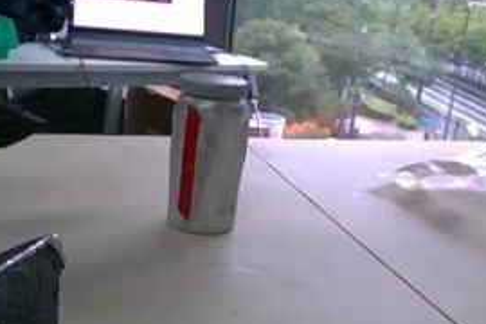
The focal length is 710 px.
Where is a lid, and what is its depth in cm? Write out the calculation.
Pixel: (198, 83)
Edge pixels: (180, 82), (246, 90)
Span in pixels = √((246 − 180)² + (90 − 82)²) = 66 px
True span ≈ 4.6 cm
Depth = focal length × true span ÷ span in pixels = 710 × 4.6 ÷ 66 = 49.5 cm
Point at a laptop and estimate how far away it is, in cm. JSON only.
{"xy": [135, 6], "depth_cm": 153.5}
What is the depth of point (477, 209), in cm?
63.3
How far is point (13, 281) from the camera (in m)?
0.088
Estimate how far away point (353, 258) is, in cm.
49.2
